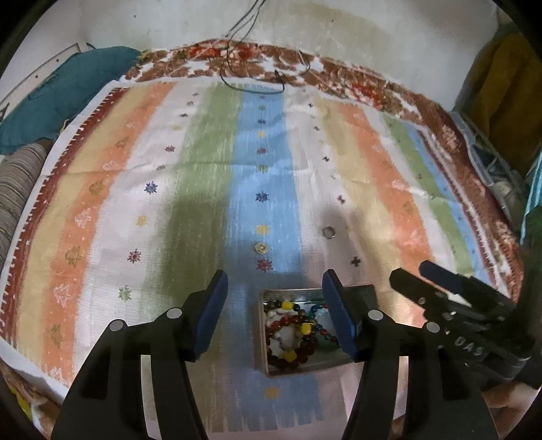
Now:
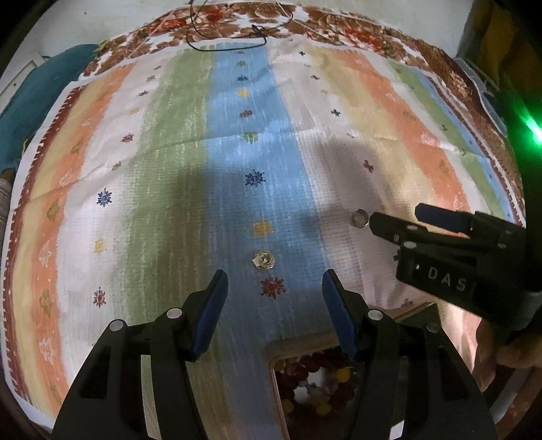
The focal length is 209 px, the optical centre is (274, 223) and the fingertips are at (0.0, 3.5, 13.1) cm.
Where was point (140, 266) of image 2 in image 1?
[176, 238]
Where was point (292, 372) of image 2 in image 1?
[271, 324]
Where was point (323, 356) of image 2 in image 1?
[294, 316]
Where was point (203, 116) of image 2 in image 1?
[230, 147]
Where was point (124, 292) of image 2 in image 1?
[160, 254]
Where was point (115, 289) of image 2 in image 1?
[152, 251]
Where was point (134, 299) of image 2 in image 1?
[168, 258]
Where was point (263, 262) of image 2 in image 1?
[260, 248]
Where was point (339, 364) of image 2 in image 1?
[303, 319]
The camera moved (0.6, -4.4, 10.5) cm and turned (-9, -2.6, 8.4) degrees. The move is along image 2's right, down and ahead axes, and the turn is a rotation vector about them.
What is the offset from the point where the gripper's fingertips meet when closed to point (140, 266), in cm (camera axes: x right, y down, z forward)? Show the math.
Same point in image 1: (176, 238)
Lens distortion: too large to triangulate
Depth ≈ 17.0 cm
Right of the camera ≈ -13.0 cm
Down from the camera ≈ 4.2 cm
Offset = (right, down, depth) - fingertips = (-13.0, 4.2, 17.0) - (0.0, 3.5, 13.1) = (-13.0, 0.7, 3.9) cm
Between the fingers? no
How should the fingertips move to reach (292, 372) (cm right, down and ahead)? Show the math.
Same point in image 1: (271, 324)
Lens distortion: too large to triangulate
Depth ≈ 14.5 cm
Right of the camera ≈ 1.6 cm
Down from the camera ≈ 12.7 cm
Offset = (right, down, depth) - fingertips = (1.6, 12.7, 14.5) - (0.0, 3.5, 13.1) = (1.6, 9.2, 1.4) cm
Between the fingers? no
